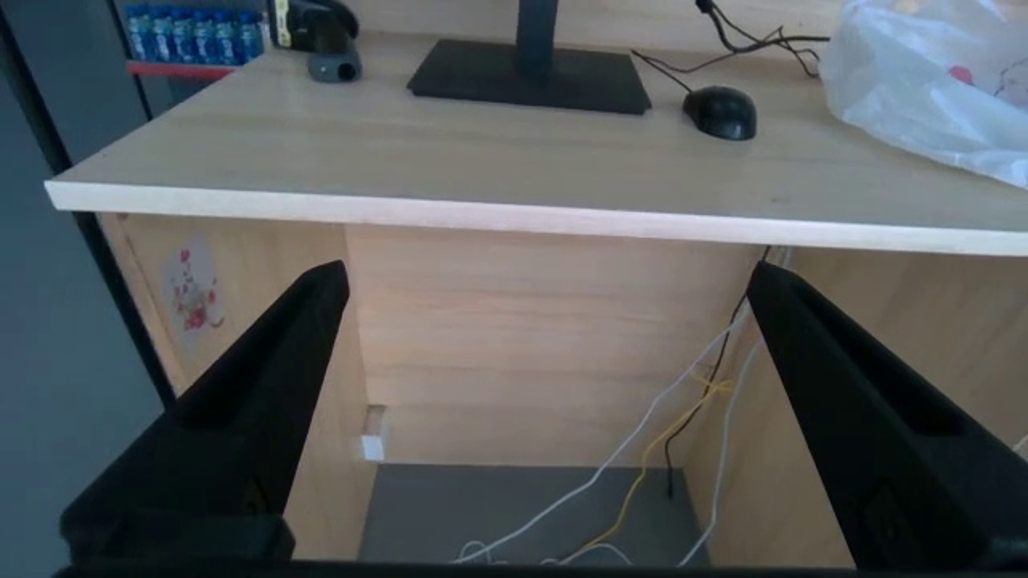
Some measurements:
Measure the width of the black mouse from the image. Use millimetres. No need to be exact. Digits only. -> 60
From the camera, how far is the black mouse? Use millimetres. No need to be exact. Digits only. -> 455
